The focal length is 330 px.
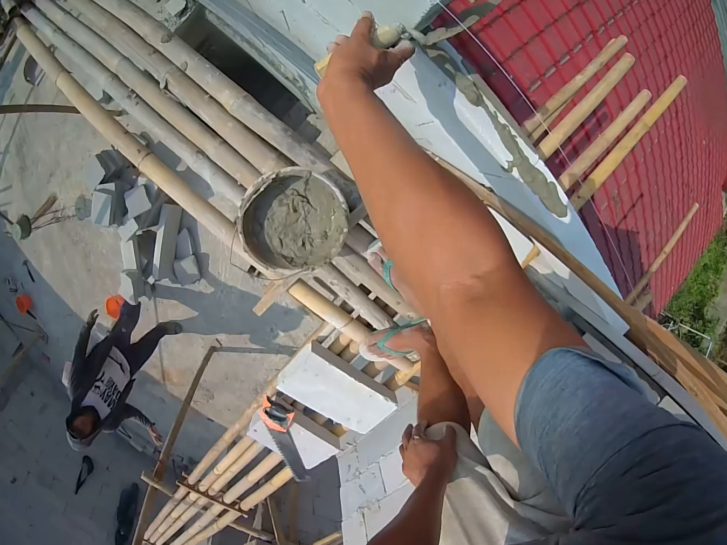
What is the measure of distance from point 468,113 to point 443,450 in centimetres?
60.4

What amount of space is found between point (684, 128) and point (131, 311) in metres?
4.714

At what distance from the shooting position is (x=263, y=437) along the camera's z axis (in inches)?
42.96

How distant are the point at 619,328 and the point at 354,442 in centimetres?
128.9

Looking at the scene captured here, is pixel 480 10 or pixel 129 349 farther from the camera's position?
pixel 129 349

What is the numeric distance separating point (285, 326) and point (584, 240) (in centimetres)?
243.8

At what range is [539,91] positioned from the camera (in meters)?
1.386

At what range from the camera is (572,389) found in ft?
0.487

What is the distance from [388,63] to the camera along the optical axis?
34.0 centimetres

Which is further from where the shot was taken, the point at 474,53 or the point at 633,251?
the point at 633,251

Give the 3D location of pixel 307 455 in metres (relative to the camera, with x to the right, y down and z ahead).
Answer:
(-0.237, 0.701, 1.136)

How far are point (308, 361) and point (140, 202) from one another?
1636mm

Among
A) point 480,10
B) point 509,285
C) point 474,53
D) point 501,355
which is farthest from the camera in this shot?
point 474,53

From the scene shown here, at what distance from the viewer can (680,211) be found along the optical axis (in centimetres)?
225.6

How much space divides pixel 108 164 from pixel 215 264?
1.188 metres

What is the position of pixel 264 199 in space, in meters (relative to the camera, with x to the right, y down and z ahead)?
(-0.228, -0.166, 0.723)

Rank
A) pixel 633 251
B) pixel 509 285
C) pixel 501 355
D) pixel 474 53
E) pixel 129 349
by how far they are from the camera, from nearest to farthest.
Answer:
1. pixel 501 355
2. pixel 509 285
3. pixel 474 53
4. pixel 129 349
5. pixel 633 251

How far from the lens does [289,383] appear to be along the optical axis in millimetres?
1008

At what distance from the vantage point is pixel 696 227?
2.584m

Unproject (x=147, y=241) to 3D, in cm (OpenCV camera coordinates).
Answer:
(-164.0, -25.2, 211.9)

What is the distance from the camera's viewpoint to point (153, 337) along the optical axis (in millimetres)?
2264

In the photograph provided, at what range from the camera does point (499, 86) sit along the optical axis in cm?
134.6

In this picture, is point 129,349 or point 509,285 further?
point 129,349
